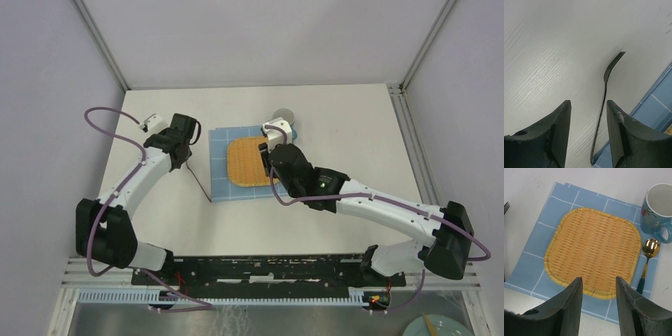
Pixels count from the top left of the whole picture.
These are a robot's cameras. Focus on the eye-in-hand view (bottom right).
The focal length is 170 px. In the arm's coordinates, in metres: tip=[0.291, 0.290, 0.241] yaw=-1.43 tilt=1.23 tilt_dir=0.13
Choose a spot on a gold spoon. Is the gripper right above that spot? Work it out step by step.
Gold spoon: at (648, 255)
Spot straight below the gripper: (595, 304)
Error right in the picture ≈ 0.123 m
Error up in the picture ≈ 0.114 m
Picture right, in the arm's axes = (cos(yaw), sin(yaw)) = (cos(-1.43), sin(-1.43)) = (0.140, -0.990)
Picture up, in the arm's axes = (-sin(yaw), cos(yaw)) = (0.990, 0.140)
Move = error right · picture right + error up · picture up = 0.123 · (0.140, -0.990) + 0.114 · (0.990, 0.140) = (0.130, -0.106) m
New position = tip + move = (0.291, 0.290) + (0.130, -0.106) = (0.421, 0.184) m
Length of the move = √(0.130² + (-0.106)²) = 0.168 m
Lined up (within 0.02 m)? 0.168 ≥ 0.02, so no
